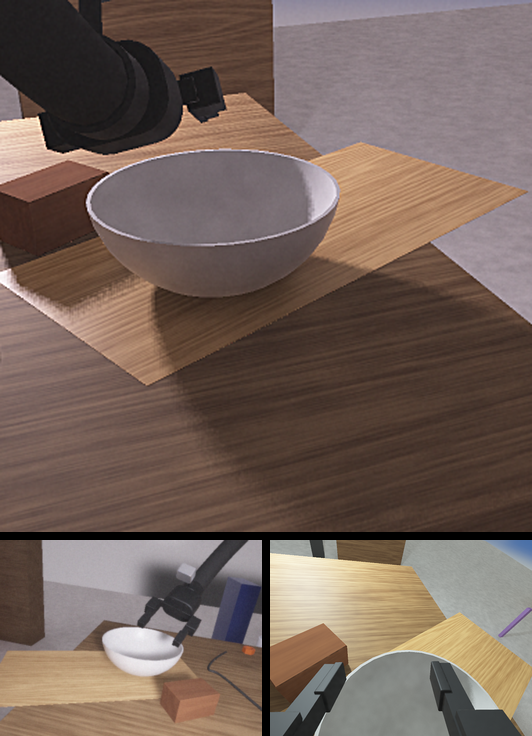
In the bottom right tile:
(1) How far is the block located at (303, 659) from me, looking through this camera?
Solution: roughly 18.5 cm
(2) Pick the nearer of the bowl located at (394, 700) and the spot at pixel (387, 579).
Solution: the bowl located at (394, 700)
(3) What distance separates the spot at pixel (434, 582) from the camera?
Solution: roughly 218.5 cm
